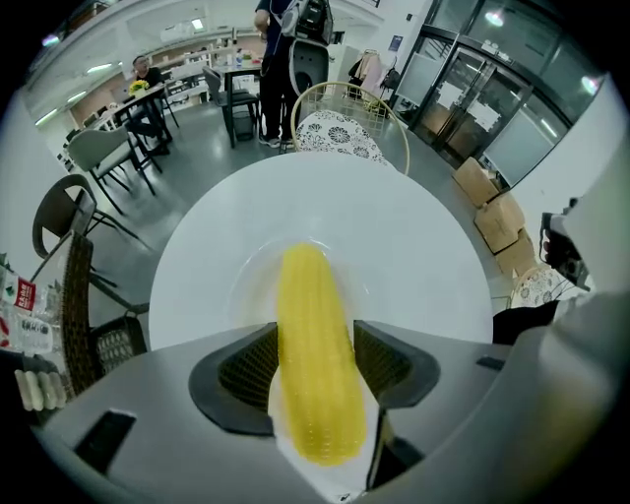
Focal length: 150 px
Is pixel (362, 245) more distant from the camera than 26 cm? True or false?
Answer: false
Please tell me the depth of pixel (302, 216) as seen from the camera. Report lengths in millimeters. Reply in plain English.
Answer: The range from the camera to pixel (302, 216) is 174 mm.
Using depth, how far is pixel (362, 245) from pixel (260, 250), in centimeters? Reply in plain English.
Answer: Pixel (260, 250) lies at a distance from pixel (362, 245) of about 11.4 cm.
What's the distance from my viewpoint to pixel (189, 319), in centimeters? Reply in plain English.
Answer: The range from the camera to pixel (189, 319) is 10.3 cm.
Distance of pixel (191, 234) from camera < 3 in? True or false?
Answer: false
